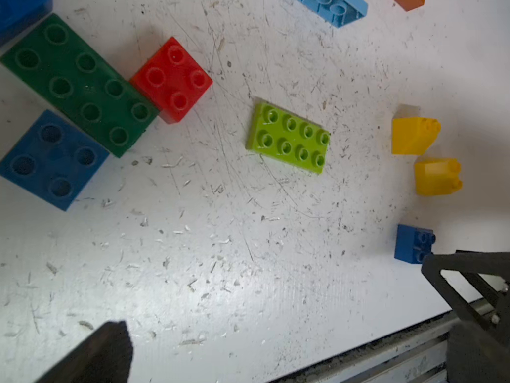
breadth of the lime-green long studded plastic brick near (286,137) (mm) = 31
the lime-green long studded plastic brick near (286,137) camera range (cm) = 23.1
